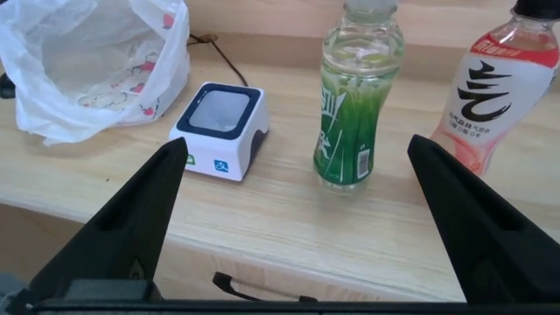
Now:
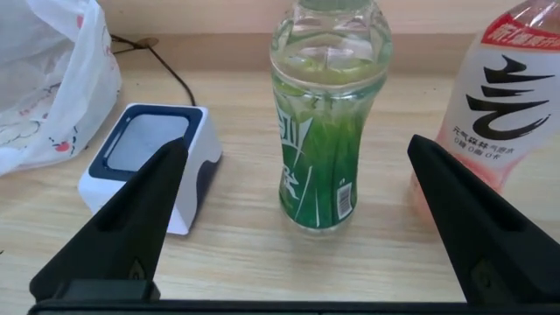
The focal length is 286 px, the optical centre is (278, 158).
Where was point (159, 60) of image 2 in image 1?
[219, 53]
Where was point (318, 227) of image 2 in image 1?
[340, 182]
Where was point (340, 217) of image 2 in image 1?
[359, 176]
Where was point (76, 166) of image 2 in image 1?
[156, 127]
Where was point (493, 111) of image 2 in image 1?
[473, 99]
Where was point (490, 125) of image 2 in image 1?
[472, 110]
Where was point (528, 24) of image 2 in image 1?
[498, 41]
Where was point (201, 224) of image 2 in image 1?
[251, 176]
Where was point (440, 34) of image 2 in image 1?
[467, 47]
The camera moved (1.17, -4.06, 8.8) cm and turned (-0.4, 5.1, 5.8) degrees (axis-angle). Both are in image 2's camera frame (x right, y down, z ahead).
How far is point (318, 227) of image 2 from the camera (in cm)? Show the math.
Match in image 1: (340, 182)
Lens distortion: small
Without the rotation = (340, 182) rotated by (0.4, -5.1, -5.8) degrees = (316, 175)
Shift in y = 175 - 227 = -52 px
Pixels from centre = 175 - 158 = 17 px
Depth = (focal length * move down - pixels from centre * move ahead) / shift = (286 * (-4.06) - 17 * 8.8) / (-52) = (-1161.16 - 149.6) / (-52) = -1310.76 / (-52) = 25.2 cm
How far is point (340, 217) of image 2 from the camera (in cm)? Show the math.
Match in image 1: (359, 176)
Lens distortion: small
Without the rotation = (359, 176) rotated by (0.4, -5.1, -5.8) degrees = (333, 167)
Shift in y = 167 - 217 = -50 px
Pixels from centre = 167 - 158 = 9 px
Depth = (focal length * move down - pixels from centre * move ahead) / shift = (286 * (-4.06) - 9 * 8.8) / (-50) = (-1161.16 - 79.2) / (-50) = -1240.36 / (-50) = 24.8 cm
